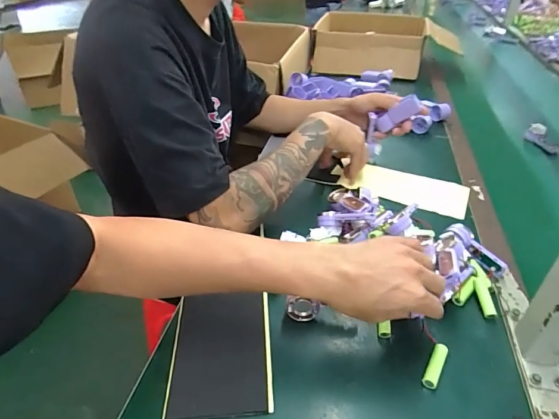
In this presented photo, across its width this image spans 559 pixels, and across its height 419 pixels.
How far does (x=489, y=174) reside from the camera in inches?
38.81

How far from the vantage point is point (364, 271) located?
0.37 metres

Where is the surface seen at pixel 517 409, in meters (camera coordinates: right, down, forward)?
(0.238, 0.200, 0.386)

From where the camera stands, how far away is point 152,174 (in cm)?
54.2

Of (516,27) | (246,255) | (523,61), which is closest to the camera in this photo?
(246,255)

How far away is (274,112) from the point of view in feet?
2.90

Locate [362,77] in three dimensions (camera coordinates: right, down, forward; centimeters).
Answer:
(25.2, -40.1, 116.3)

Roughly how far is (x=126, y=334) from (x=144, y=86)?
1013mm

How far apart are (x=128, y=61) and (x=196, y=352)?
0.36 metres

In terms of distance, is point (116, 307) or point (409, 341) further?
point (116, 307)

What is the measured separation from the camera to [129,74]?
496mm

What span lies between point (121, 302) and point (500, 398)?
3.855ft

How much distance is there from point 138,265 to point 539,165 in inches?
35.38

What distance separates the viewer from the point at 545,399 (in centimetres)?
39.5

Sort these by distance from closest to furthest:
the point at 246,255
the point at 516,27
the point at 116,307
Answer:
1. the point at 246,255
2. the point at 116,307
3. the point at 516,27

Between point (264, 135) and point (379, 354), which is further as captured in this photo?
point (264, 135)

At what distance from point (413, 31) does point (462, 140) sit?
21.96 inches

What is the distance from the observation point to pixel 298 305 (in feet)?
1.52

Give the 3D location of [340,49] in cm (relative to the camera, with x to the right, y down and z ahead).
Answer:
(19.6, -51.4, 123.9)

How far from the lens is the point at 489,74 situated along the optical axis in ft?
5.03

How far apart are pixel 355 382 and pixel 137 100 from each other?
429mm

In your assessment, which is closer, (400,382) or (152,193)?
(400,382)

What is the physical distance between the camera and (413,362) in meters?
0.42
